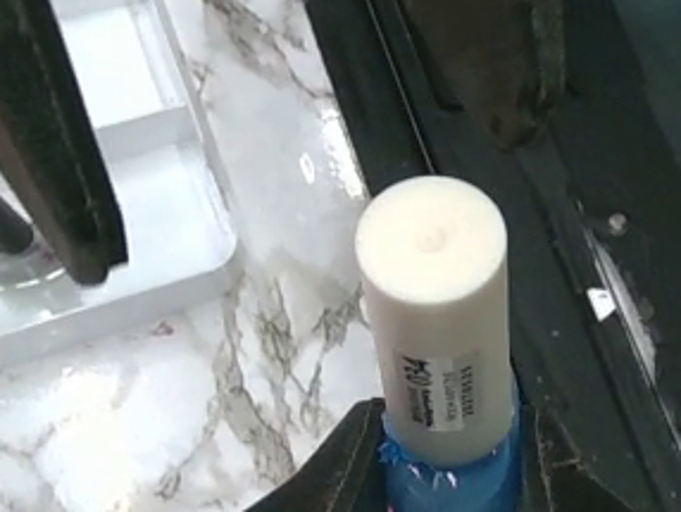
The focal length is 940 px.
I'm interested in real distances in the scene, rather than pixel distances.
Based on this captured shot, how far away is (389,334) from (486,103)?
1.11 inches

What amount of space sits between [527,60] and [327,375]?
34.1 cm

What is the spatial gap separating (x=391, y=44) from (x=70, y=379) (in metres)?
0.23

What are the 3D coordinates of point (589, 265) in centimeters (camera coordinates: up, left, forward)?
(-0.4, -12.3, 44.9)

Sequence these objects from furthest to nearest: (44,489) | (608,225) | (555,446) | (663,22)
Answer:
(663,22) > (608,225) > (44,489) > (555,446)

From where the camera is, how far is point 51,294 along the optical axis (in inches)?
17.00

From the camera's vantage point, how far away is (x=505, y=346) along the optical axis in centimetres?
10.1

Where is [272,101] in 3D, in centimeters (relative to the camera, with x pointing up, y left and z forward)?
(7.6, 3.1, 47.6)

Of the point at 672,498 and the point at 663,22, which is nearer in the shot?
the point at 672,498

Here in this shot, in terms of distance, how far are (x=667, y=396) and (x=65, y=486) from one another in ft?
0.89

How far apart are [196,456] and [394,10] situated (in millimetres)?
248

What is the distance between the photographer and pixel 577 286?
445 millimetres

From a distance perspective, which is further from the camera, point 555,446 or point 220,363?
point 220,363

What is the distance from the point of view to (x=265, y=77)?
1.576 ft

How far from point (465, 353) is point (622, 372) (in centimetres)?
36.1

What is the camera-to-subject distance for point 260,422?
417mm

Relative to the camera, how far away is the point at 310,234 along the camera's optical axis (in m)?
0.45

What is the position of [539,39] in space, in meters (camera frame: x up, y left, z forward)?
(0.022, -0.020, 0.093)

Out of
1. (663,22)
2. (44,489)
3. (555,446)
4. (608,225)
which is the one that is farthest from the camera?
(663,22)

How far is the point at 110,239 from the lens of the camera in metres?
0.08

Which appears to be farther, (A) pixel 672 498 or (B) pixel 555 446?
(A) pixel 672 498

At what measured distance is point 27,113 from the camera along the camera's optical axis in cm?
7.8

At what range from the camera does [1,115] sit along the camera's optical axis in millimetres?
77
